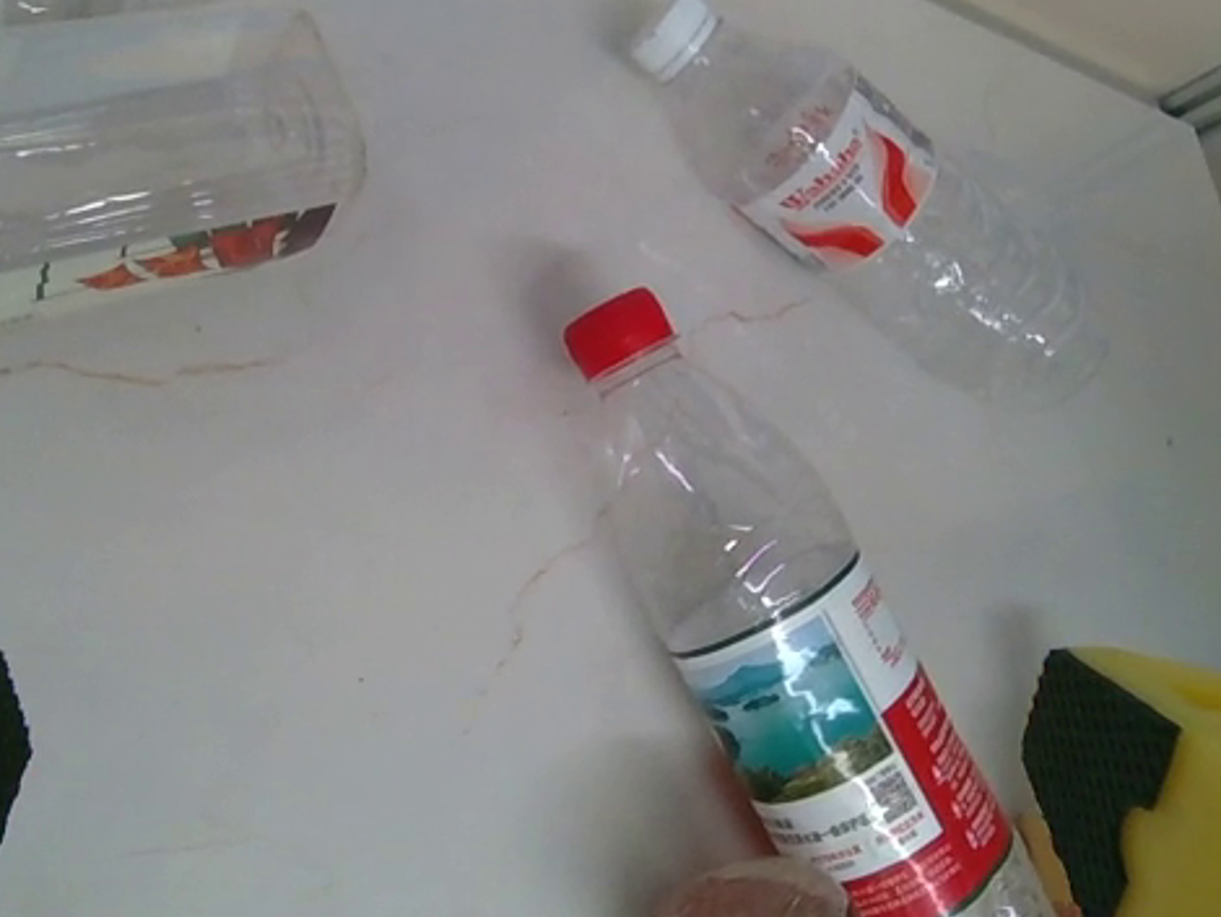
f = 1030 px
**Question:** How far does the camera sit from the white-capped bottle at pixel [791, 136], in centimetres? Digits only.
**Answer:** 37.5

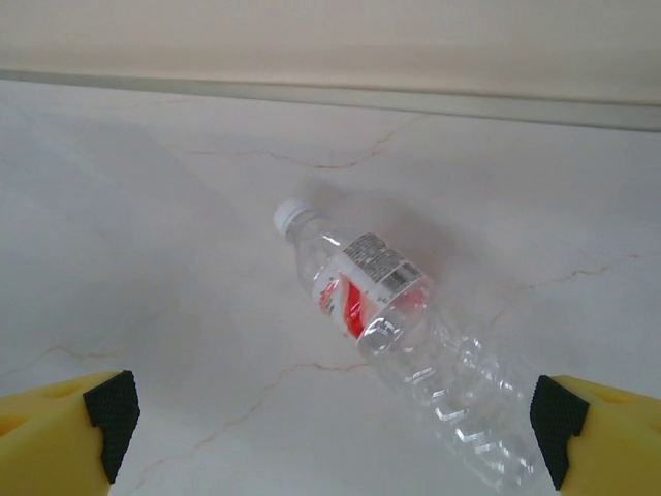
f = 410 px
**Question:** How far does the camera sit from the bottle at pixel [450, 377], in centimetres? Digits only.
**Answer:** 26.9

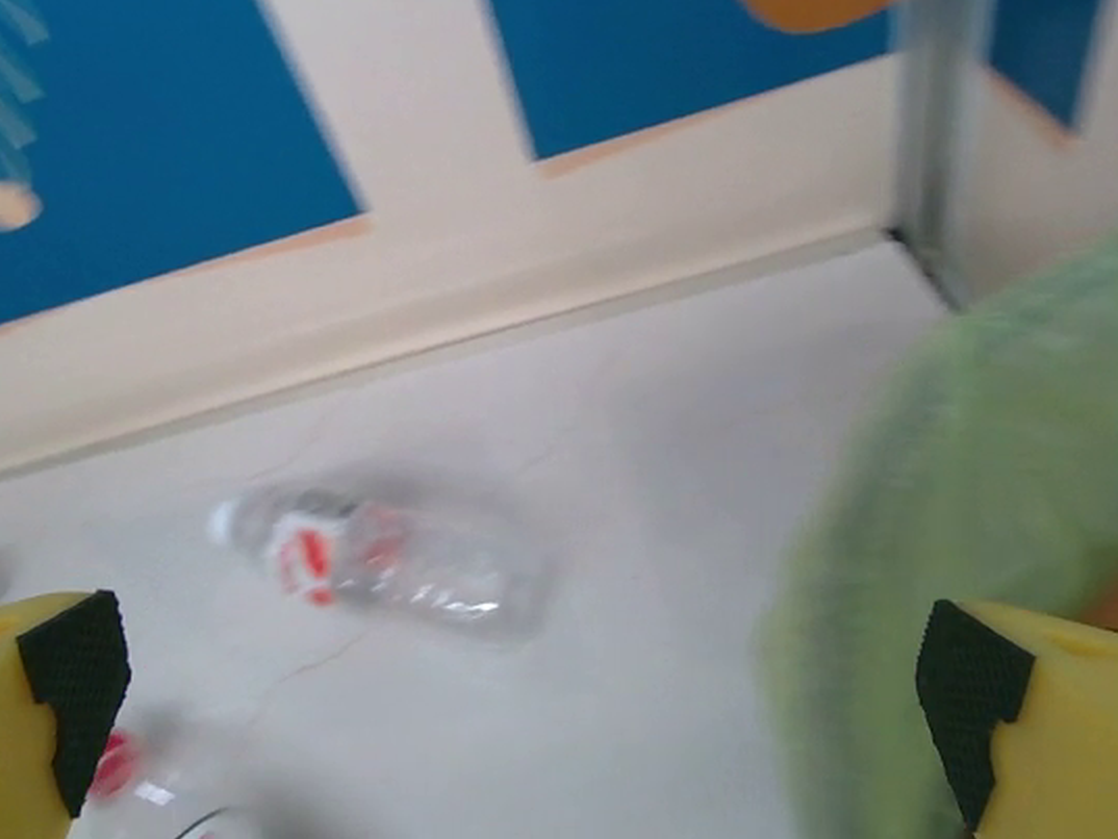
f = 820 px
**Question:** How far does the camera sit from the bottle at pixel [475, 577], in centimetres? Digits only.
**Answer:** 43.6

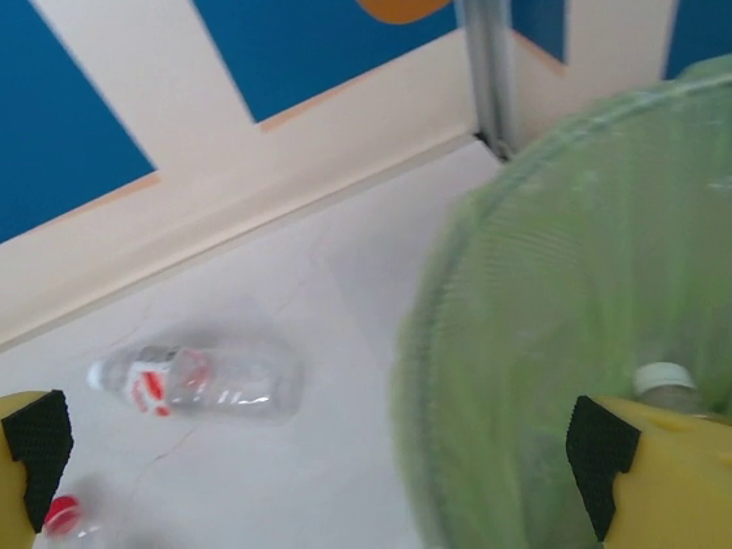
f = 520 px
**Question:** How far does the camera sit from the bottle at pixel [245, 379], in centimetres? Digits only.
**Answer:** 44.7

